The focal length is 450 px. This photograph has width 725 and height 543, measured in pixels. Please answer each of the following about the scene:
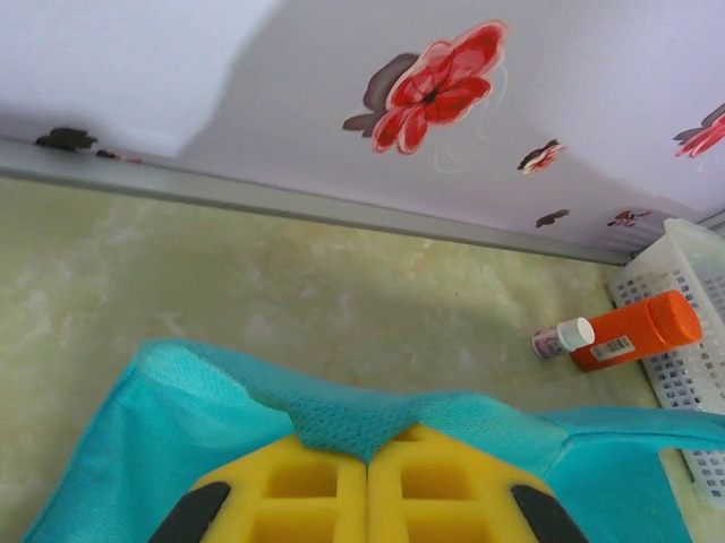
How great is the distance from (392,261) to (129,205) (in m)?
0.201

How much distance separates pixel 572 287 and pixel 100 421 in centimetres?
50.3

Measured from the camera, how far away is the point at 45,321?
218 millimetres

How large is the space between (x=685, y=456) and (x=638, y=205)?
299 mm

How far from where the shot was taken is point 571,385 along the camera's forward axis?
447mm

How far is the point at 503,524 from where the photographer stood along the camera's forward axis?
0.182 ft

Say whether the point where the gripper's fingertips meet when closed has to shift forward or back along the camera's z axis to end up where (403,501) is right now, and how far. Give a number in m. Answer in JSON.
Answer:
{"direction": "back", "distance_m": 0.035}

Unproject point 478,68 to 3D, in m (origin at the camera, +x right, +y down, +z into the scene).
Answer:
(0.077, -0.134, 0.293)

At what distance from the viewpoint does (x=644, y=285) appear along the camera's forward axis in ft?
1.748

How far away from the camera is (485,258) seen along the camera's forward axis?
0.457 metres

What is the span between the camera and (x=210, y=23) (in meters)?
0.225

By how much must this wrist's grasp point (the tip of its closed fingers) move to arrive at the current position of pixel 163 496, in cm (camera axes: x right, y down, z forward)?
(-9.2, 7.3, 10.7)

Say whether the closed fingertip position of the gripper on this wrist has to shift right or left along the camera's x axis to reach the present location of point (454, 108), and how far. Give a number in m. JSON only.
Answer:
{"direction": "right", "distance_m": 0.066}

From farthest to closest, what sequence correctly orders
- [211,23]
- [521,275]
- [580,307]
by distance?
[580,307] > [521,275] > [211,23]

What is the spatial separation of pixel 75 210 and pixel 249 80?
124mm

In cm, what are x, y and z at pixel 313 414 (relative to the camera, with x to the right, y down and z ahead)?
(-0.9, 2.6, 8.0)

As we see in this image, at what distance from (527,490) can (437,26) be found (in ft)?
0.859

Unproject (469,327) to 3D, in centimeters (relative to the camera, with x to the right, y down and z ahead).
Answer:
(9.5, 5.0, 39.6)

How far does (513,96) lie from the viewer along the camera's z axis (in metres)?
0.325

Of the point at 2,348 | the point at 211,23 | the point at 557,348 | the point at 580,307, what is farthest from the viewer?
the point at 580,307

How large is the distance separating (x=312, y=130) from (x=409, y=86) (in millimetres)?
73

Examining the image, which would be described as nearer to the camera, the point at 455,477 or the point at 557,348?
the point at 455,477

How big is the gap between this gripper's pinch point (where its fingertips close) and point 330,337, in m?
0.215

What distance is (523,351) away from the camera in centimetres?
42.6

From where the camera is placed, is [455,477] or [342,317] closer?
[455,477]

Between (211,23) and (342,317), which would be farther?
(342,317)

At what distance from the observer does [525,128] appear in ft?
1.191
